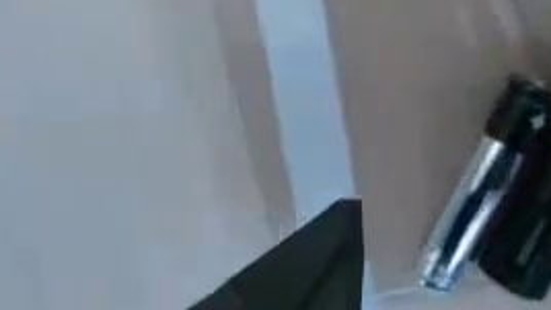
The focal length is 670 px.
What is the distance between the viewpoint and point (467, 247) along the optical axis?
0.124m

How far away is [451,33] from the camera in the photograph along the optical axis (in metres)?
0.118

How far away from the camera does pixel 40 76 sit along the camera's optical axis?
0.128 metres

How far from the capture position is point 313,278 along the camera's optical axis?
7.7 cm

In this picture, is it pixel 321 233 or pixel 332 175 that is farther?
pixel 332 175

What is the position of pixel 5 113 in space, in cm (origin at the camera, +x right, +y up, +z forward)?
(-4.7, 0.8, 13.1)

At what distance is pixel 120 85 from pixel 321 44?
37 mm

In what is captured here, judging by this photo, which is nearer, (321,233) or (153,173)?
(321,233)

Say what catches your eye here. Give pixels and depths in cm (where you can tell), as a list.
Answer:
- clear plastic container [369,19]
- silver-and-black battery [486,196]: 12.0 cm

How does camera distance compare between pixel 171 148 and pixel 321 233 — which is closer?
pixel 321 233

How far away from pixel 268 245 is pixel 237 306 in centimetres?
5.9

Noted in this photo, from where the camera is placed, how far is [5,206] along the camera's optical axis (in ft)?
0.442

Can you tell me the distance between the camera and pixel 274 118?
12.5 centimetres

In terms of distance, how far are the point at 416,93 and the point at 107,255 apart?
2.55 inches

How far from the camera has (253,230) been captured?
0.428 feet

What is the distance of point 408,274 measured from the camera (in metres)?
0.129

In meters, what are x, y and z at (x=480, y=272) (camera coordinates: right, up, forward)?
(0.040, -0.023, 0.127)

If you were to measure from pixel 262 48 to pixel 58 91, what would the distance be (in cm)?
3.7
